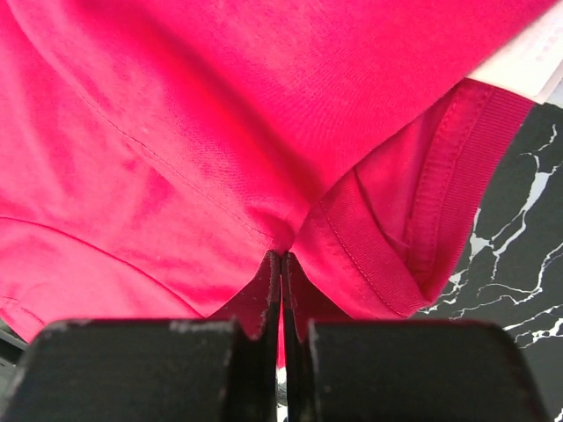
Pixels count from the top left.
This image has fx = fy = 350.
- What's the distance from my viewpoint to the spot at pixel (471, 213)? No need to be exact.
- Approximately 13 centimetres
- So which is further, the spot at pixel (36, 140) or the spot at pixel (404, 259)?
- The spot at pixel (36, 140)
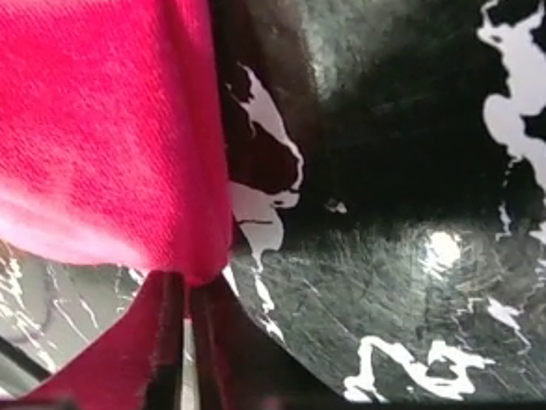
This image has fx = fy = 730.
- What's the distance from my viewpoint to the spot at pixel (232, 330)? No need to be exact.
- Approximately 10 centimetres
- So which is further, the spot at pixel (241, 373) or the spot at pixel (325, 228)?
- The spot at pixel (325, 228)
